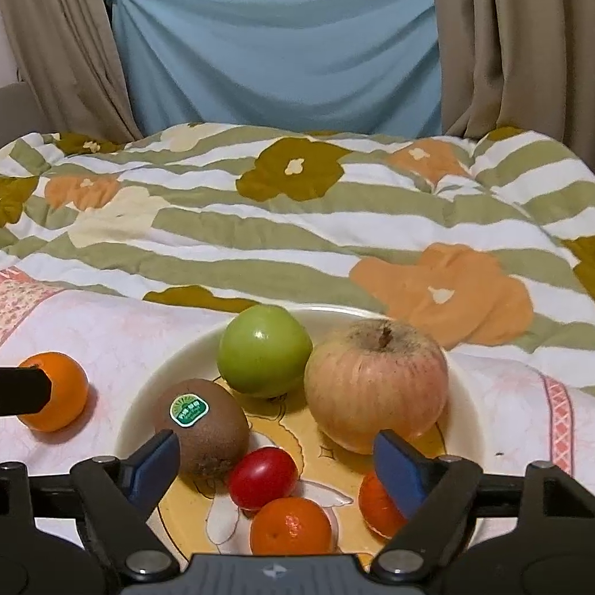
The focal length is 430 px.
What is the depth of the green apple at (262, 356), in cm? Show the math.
Real size ≈ 5.4 cm
Edge pixels: (250, 395), (278, 306)
Size in the image = √((278 − 250)² + (395 − 306)²) = 93 px
Depth = focal length × real size / size in the image = 430 × 5.4 / 93 = 25.0 cm
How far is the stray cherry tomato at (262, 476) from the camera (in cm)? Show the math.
Real size ≈ 3.6 cm
Edge pixels: (229, 493), (294, 461)
Size in the image = √((294 − 229)² + (493 − 461)²) = 72 px
Depth = focal length × real size / size in the image = 430 × 3.6 / 72 = 21.5 cm
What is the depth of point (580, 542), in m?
0.052
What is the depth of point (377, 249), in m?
0.692
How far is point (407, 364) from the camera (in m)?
0.191
